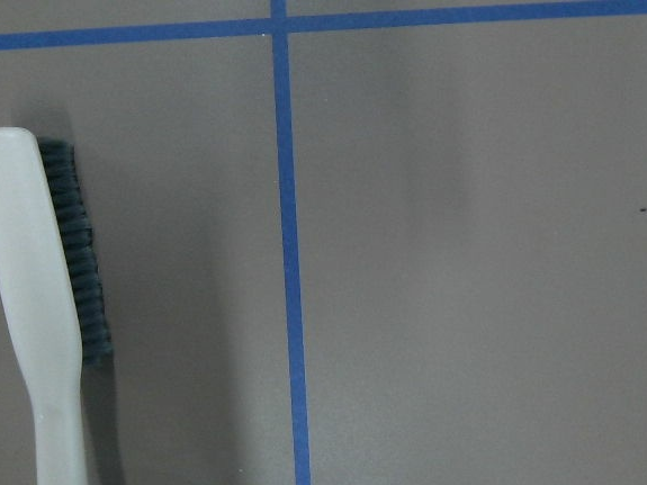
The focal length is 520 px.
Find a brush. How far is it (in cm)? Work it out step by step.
Position in the image: (37, 224)
Edges: (11, 339), (104, 322)
Apparent size = √((104 − 11)² + (339 − 322)²) = 95 px
Actual size ≈ 5.6 cm
Distance = focal length × actual size ÷ apparent size = 520 × 5.6 ÷ 95 = 30.7 cm
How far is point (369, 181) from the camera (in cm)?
33.6
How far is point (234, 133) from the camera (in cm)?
33.5
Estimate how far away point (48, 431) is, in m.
0.283
